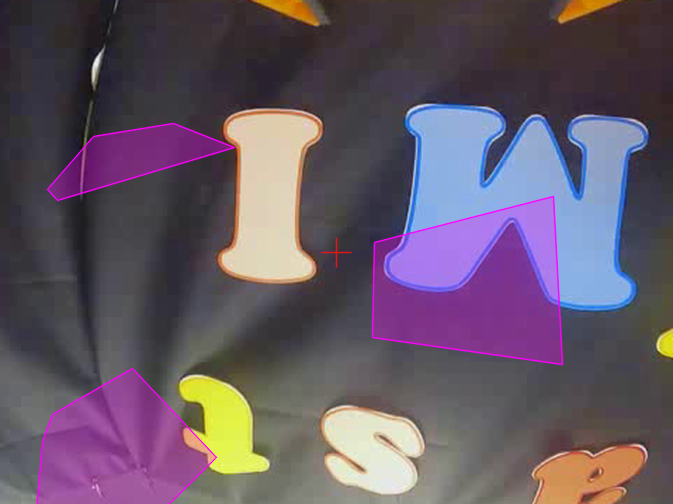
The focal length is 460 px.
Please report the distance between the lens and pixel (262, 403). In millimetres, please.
882 mm
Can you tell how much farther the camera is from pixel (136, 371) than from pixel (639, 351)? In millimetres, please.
340 mm
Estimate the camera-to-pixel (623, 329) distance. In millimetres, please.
599 mm
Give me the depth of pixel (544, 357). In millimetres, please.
656 mm
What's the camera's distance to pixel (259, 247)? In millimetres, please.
742 mm
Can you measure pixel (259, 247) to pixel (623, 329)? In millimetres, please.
609 mm
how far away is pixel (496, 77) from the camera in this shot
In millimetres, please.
567 mm
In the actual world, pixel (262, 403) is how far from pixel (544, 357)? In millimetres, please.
562 mm
